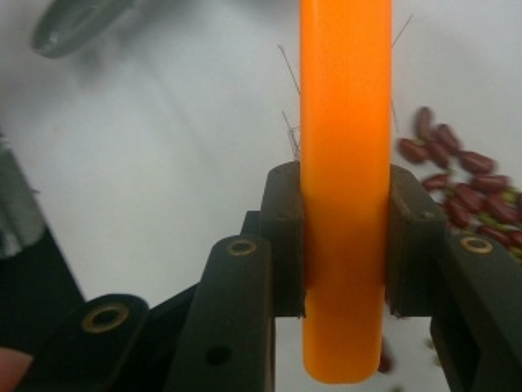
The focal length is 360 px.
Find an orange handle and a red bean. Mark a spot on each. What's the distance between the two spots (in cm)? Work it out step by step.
Orange handle: at (346, 25), depth ≈ 7.1 cm
Red bean: at (475, 164), depth ≈ 16.1 cm
Gap in the image plane ≈ 7.1 cm
Depth gap = 16.1 − 7.1 = 9.0 cm
Straight-line distance = √(gap in the image plane² + depth gap²) = √(7.1² + 9.0²) = 11.5 cm
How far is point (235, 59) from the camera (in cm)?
20.0
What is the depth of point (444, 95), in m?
0.168
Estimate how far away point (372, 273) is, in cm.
7.9
